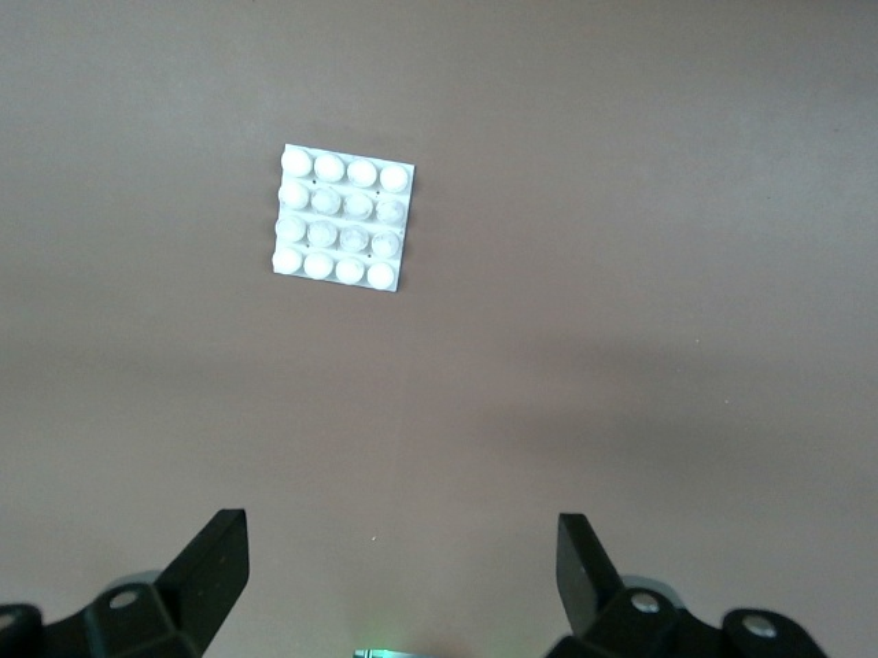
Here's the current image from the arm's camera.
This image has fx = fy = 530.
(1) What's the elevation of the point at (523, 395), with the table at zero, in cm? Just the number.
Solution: 0.0
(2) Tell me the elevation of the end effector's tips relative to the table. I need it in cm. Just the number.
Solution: 40.3
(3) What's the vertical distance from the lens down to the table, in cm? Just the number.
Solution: 54.8
